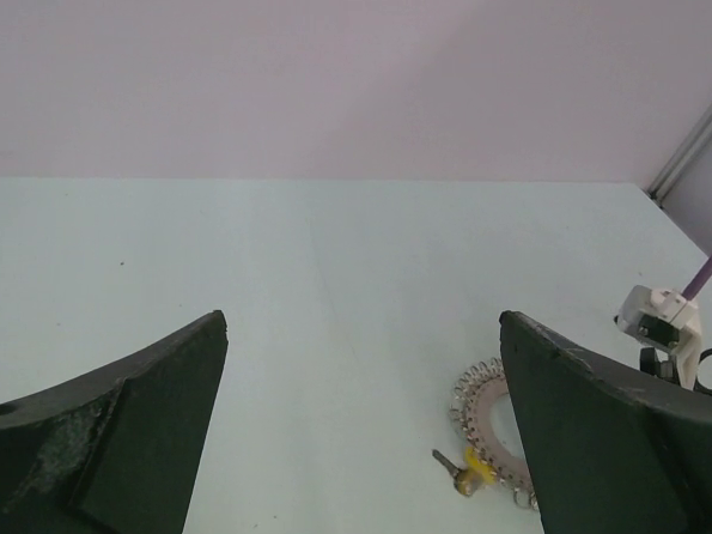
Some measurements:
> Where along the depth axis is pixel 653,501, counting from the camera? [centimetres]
7.0 centimetres
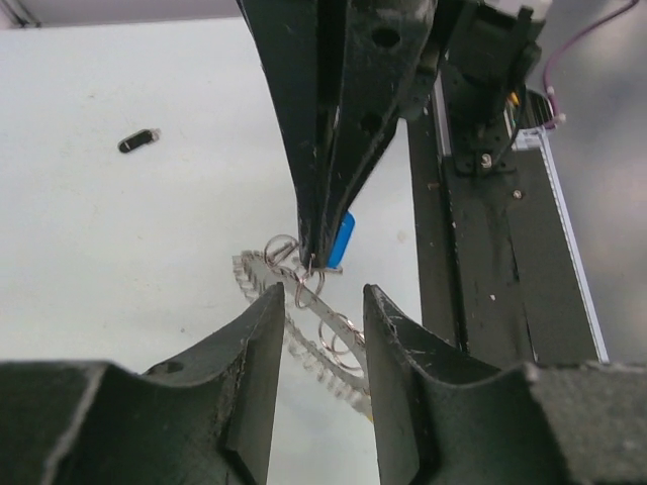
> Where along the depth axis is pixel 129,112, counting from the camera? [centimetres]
57.0 centimetres
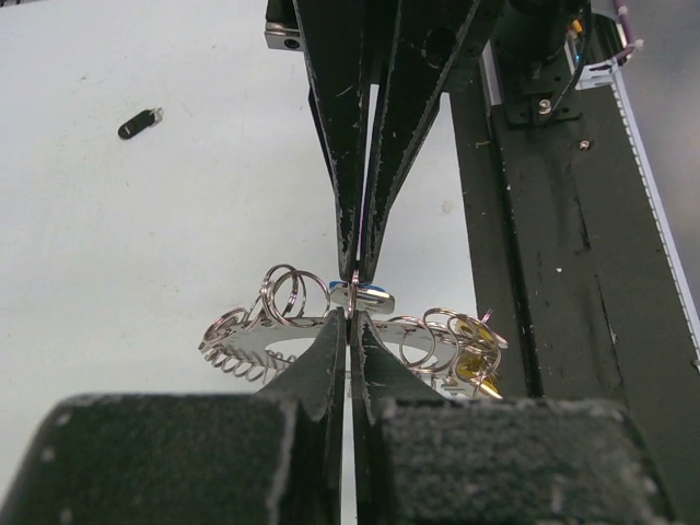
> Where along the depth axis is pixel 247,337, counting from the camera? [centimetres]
19.4 centimetres
